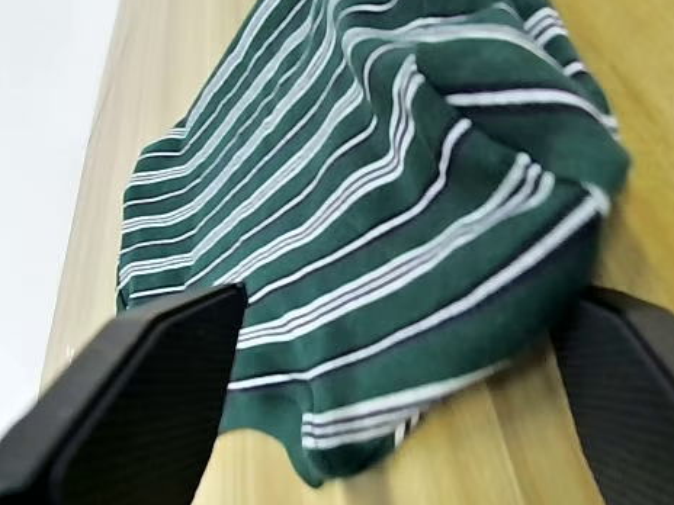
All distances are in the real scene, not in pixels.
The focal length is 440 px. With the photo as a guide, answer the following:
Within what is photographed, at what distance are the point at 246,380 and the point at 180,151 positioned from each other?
193 millimetres

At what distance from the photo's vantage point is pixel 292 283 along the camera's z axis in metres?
0.154

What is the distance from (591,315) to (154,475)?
7.5 centimetres

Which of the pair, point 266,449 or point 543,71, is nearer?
point 543,71

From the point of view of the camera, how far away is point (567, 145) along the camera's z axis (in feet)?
0.297

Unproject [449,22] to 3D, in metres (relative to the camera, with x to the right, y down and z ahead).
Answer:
(0.030, -0.061, 0.118)

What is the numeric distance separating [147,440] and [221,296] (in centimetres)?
3.0

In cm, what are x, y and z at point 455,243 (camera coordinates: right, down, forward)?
(2.9, -0.2, 10.6)

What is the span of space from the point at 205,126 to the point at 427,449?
243mm

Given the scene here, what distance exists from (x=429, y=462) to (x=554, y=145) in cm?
8.5

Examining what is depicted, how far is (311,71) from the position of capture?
19.1 centimetres

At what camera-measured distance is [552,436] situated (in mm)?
95

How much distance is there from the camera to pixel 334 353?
127 millimetres

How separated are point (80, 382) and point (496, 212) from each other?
86 mm

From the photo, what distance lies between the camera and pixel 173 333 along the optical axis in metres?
0.071

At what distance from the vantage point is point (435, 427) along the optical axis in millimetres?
114

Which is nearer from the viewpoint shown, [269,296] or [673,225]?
[673,225]

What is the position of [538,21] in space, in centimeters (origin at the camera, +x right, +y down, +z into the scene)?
(5.5, -6.3, 12.1)

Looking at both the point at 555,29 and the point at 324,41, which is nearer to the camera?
the point at 555,29

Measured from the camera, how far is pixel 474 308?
9.9 cm

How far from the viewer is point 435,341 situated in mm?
106
